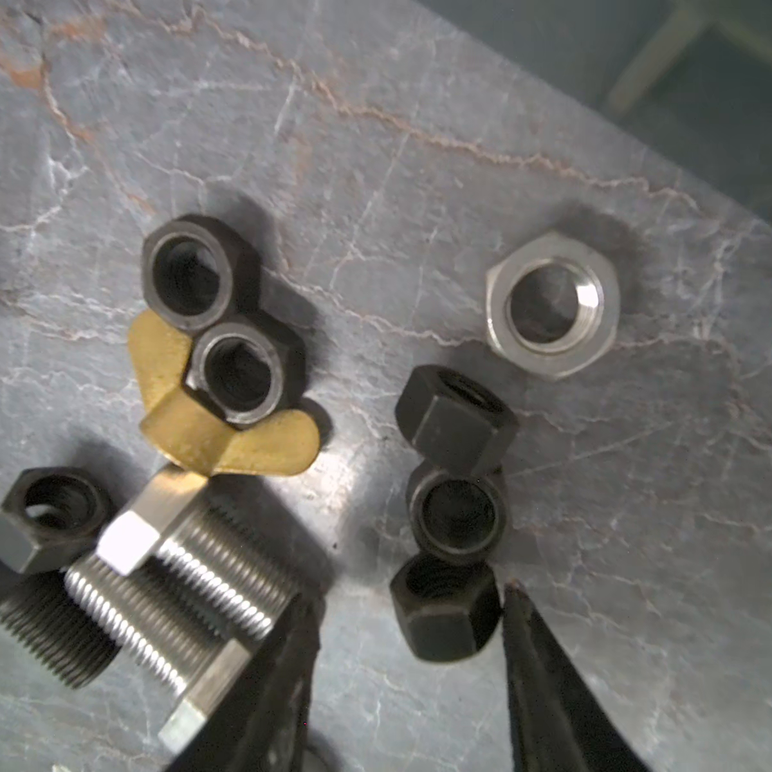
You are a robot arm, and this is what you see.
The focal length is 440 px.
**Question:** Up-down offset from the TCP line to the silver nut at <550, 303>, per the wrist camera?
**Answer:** up: 6.0 centimetres

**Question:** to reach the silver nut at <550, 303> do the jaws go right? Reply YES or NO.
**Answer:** YES

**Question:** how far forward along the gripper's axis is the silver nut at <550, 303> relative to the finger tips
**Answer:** 2.5 centimetres

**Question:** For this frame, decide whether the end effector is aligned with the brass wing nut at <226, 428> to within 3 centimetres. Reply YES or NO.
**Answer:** NO

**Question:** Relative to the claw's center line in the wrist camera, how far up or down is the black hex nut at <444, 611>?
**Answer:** up: 0.9 centimetres

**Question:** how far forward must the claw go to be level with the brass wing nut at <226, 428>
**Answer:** 1.7 centimetres

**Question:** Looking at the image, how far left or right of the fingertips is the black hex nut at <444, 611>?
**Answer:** right: 0.5 centimetres

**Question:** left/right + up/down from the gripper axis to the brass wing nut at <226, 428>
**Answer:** left: 4.2 centimetres, up: 3.7 centimetres

